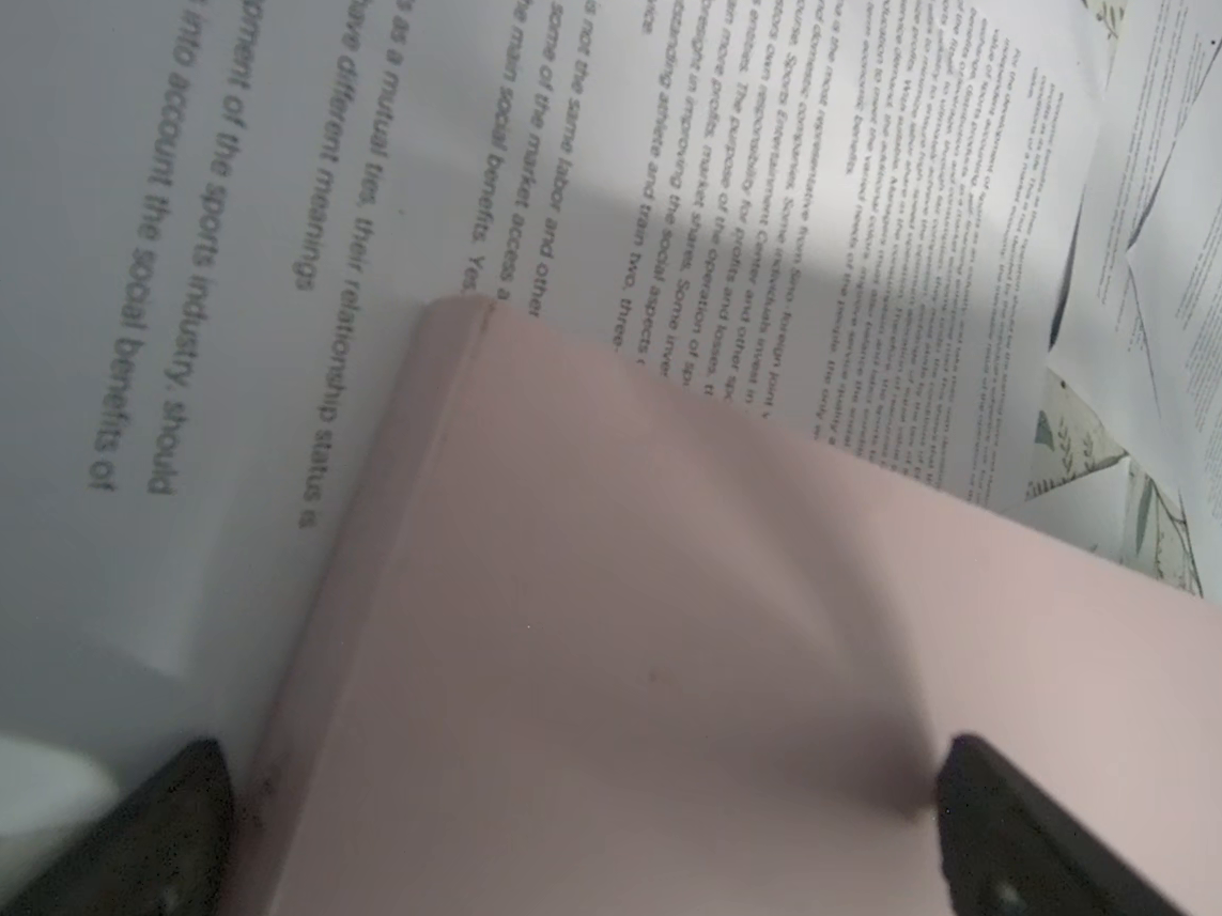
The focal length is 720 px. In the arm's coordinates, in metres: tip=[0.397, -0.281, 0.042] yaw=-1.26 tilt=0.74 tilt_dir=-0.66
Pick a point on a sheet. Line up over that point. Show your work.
Sheet: pixel (283, 31)
Spot straight below the gripper: (463, 690)
Gap right in the image: about -0.026 m
Gap up in the image: about 0.092 m
Image right, in the arm's axes = (cos(yaw), sin(yaw)) = (cos(-1.26), sin(-1.26)) = (0.306, -0.952)
Image up, in the arm's axes = (-sin(yaw), cos(yaw)) = (0.952, 0.306)
Move = gap right * image right + gap up * image up = -0.026 * (0.306, -0.952) + 0.092 * (0.952, 0.306) = (0.080, 0.053) m
Goal = tip + move = (0.397, -0.281) + (0.080, 0.053) = (0.477, -0.228) m
Length of the move = sqrt(0.080^2 + 0.053^2) = 0.096 m
Lined up before moving (within 0.02 m)? 0.096 >= 0.02, so no
